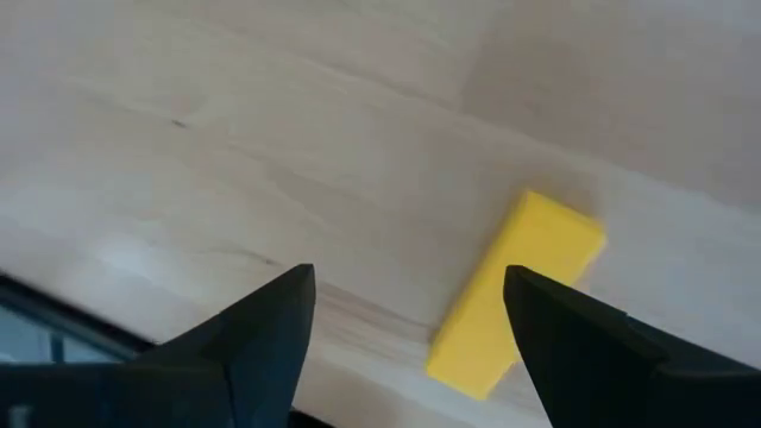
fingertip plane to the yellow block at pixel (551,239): 0.021 meters.
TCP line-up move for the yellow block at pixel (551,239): Right by 0.047 meters, then up by 0.002 meters.
